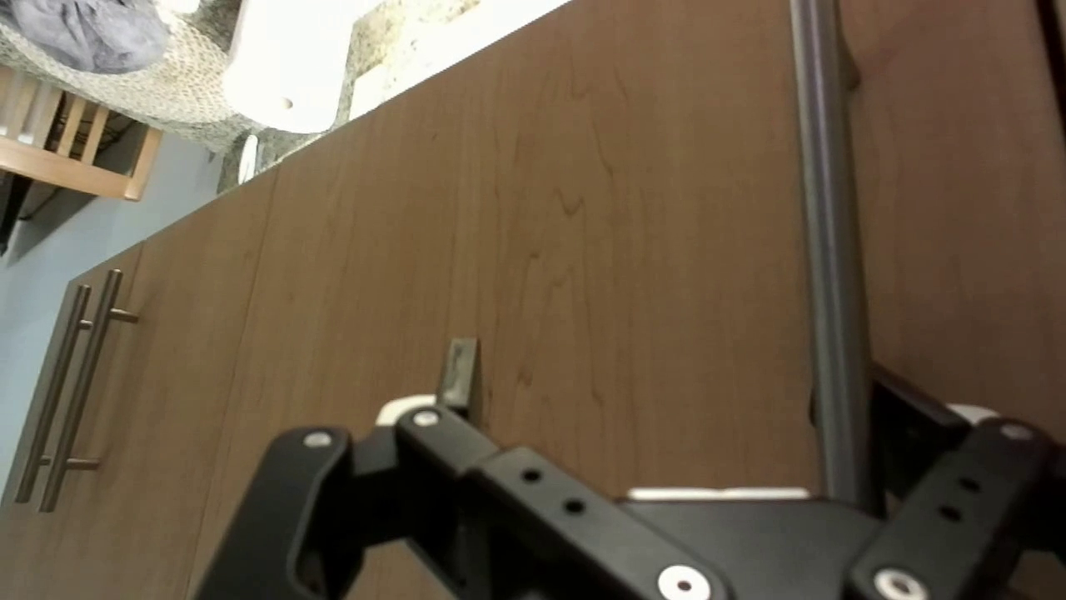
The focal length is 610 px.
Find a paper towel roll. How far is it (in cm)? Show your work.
Pixel: (283, 77)
Edge pixels: (230, 51), (343, 69)
Size in pixels = √((343 - 230)² + (69 - 51)²) = 114 px
True size ≈ 16.2 cm
Distance from the camera = focal length × true size / size in pixels = 610 × 16.2 / 114 = 86.7 cm
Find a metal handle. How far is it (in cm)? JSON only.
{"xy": [109, 313], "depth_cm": 54.6}
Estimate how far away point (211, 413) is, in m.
0.396
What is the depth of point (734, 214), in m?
0.182
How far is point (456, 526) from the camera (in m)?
0.102
